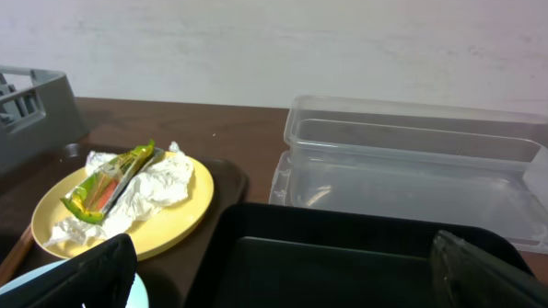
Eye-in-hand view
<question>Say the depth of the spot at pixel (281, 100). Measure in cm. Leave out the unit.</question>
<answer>61.4</answer>
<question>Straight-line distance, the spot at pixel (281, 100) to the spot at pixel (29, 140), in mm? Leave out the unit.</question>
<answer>417</answer>
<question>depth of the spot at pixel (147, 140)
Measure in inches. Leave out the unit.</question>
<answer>19.4</answer>
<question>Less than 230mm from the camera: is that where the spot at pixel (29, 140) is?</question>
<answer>nope</answer>
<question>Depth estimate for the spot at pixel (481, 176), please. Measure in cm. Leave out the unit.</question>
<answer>40.6</answer>
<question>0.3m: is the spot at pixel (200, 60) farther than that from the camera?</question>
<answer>yep</answer>
